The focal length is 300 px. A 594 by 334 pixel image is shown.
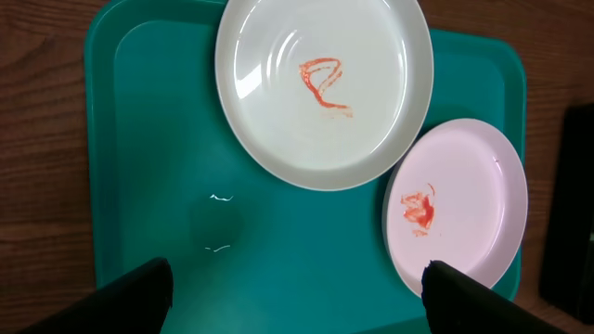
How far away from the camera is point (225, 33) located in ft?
0.676

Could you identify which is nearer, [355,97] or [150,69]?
[150,69]

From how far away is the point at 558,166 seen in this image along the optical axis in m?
0.378

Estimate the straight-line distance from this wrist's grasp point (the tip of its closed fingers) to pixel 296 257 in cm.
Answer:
17.3

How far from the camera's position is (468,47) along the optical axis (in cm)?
30.6

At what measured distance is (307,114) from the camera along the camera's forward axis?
0.248m

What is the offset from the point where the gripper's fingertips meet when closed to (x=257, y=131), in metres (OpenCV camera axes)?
(-0.030, -0.062, 0.140)

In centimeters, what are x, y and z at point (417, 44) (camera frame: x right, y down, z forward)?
(10.1, -10.4, 25.4)

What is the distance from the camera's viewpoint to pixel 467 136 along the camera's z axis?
12.09 inches

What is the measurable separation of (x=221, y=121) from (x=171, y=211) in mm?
78

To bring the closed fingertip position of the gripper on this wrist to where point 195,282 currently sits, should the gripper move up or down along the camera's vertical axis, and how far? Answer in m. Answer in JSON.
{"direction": "down", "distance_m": 0.056}

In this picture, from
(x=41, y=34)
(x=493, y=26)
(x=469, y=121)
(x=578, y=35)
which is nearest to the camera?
(x=41, y=34)

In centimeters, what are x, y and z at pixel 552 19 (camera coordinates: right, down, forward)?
(30.8, -18.0, 36.1)

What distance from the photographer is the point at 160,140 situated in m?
0.221

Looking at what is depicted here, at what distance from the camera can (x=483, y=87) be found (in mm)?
325

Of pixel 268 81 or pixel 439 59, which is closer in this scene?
pixel 268 81

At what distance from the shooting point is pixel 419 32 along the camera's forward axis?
0.826ft

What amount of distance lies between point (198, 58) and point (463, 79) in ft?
0.871

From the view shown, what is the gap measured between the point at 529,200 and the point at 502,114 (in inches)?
4.57

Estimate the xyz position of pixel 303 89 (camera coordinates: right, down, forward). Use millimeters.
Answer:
(5, -63, 244)

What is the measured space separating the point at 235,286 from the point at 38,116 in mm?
185

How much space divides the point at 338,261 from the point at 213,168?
0.140m

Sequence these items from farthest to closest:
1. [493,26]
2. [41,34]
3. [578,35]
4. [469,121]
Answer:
[578,35]
[493,26]
[469,121]
[41,34]

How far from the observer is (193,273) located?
234 mm

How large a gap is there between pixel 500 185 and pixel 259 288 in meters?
0.282

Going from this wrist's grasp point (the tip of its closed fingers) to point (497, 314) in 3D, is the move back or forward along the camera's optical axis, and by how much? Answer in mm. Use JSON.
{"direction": "back", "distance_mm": 33}

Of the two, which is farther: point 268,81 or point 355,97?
point 355,97
